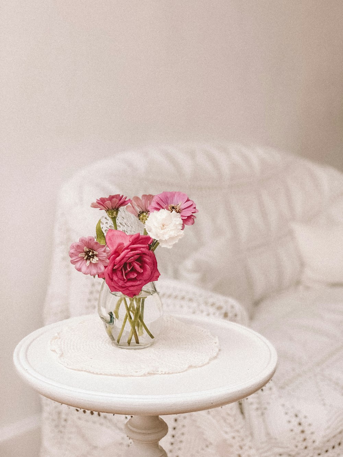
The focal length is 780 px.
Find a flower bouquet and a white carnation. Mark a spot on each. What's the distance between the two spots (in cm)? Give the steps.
Flower bouquet: pixel (132, 262), depth ≈ 116.5 cm
White carnation: pixel (164, 227), depth ≈ 119.1 cm
Difference in the image plane ≈ 7.1 cm
Depth difference = 119.1 − 116.5 = 2.6 cm
Distance = √(difference in the image plane² + depth difference²) = √(7.1² + 2.6²) = 7.6 cm
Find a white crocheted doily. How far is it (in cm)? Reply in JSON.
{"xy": [134, 362], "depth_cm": 119.6}
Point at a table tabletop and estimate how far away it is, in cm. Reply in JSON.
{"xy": [152, 390], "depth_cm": 112.1}
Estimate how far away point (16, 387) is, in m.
1.811
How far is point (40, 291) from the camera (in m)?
1.832
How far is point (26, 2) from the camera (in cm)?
169.2
